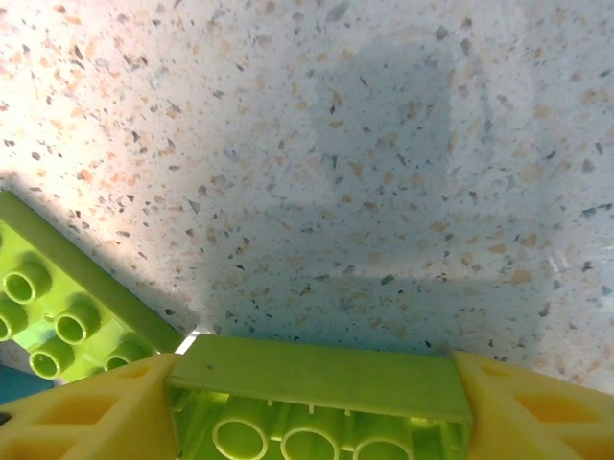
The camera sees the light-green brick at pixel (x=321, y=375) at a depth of 8.0 centimeters.
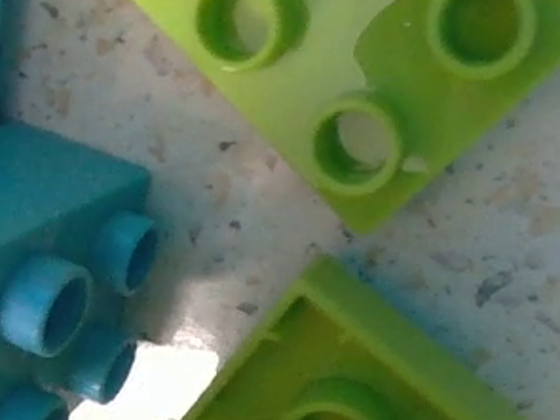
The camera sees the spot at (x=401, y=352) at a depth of 7.7 centimeters.
